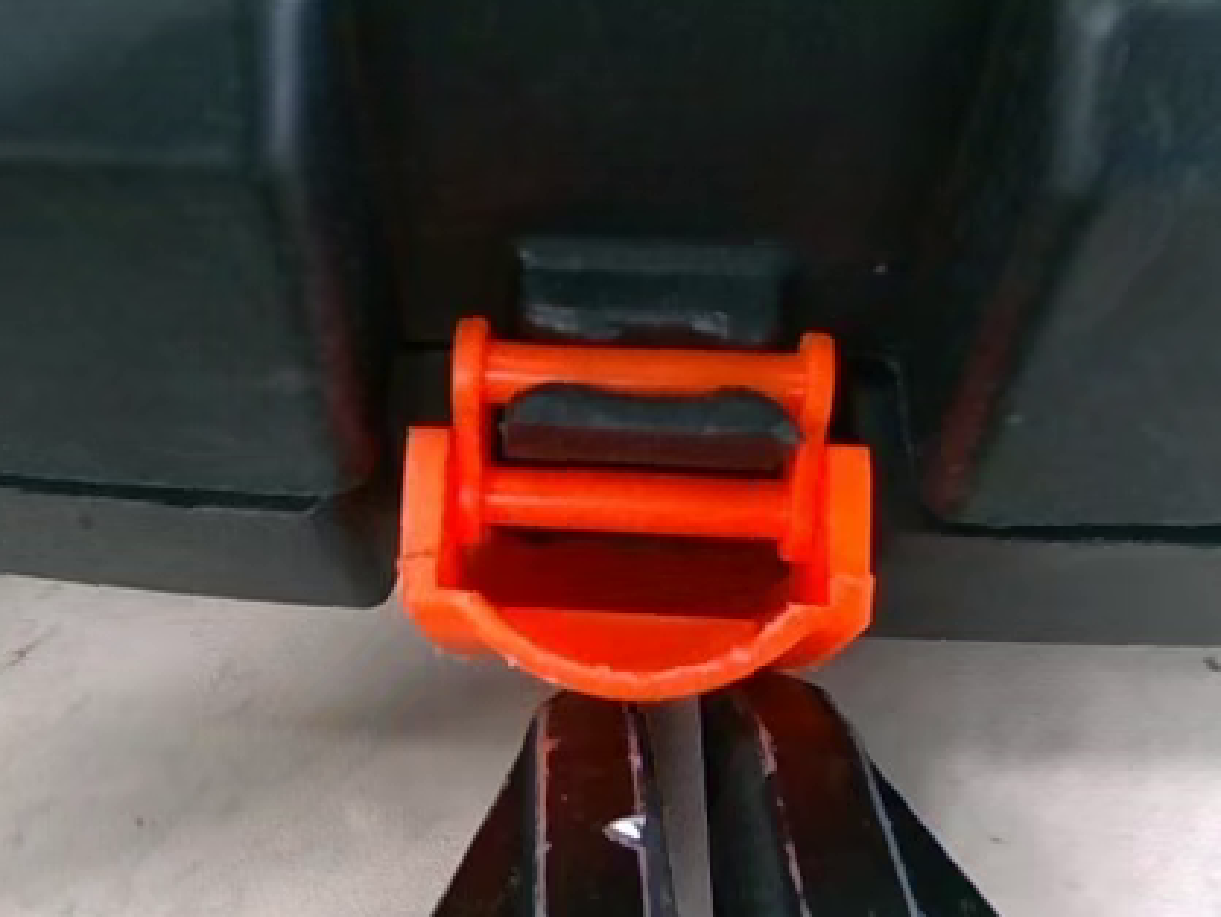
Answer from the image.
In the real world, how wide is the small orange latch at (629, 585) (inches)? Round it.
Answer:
1
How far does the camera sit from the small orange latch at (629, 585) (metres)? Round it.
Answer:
0.08
